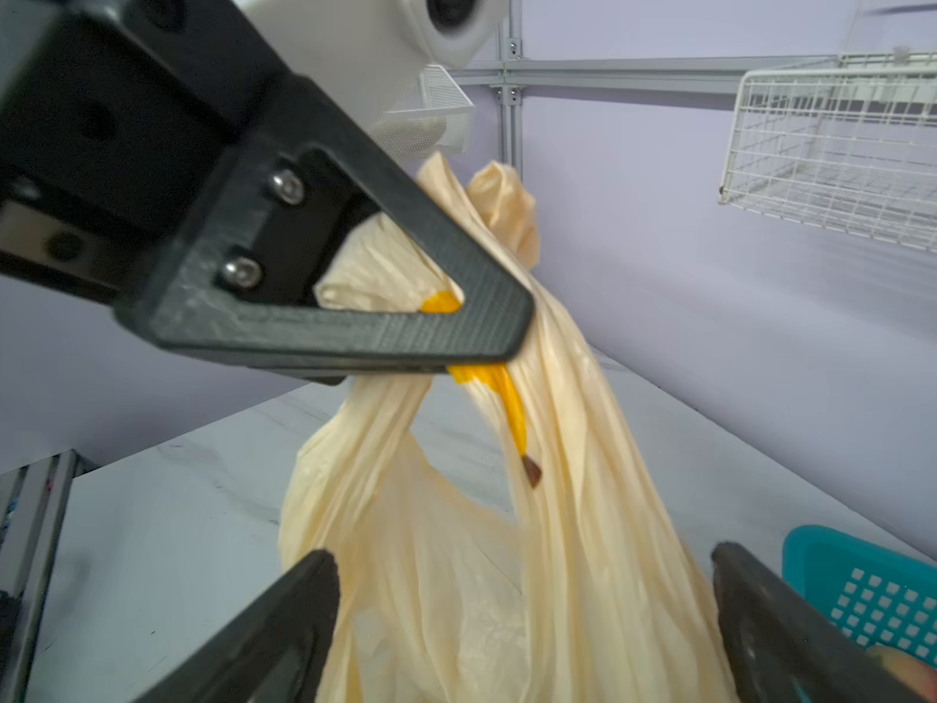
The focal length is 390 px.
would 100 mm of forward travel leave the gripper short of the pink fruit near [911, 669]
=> no
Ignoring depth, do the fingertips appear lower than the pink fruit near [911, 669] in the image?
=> no
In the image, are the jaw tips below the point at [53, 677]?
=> no
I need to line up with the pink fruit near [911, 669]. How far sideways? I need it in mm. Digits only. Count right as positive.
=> 276
